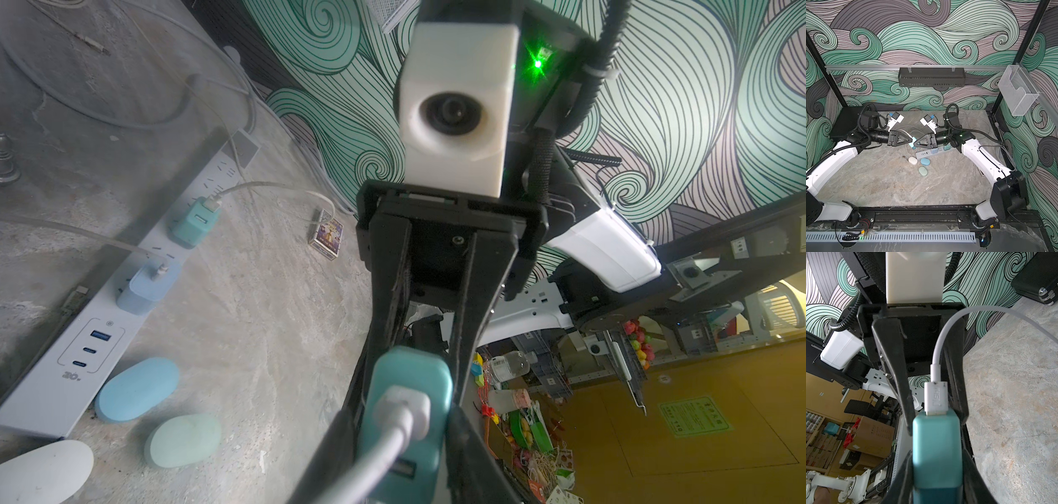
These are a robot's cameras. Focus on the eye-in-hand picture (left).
Along the gripper's pointing direction, the blue adapter at (149, 288) lies ahead of the fingertips by 151 millimeters.
The displacement from the fingertips to the block at (380, 389) in the end-effector frame is 6 millimeters to the left, 11 millimeters up and 1 millimeter forward.
Laterally, the blue adapter at (149, 288) lies away from the gripper tips by 222 millimeters to the left.
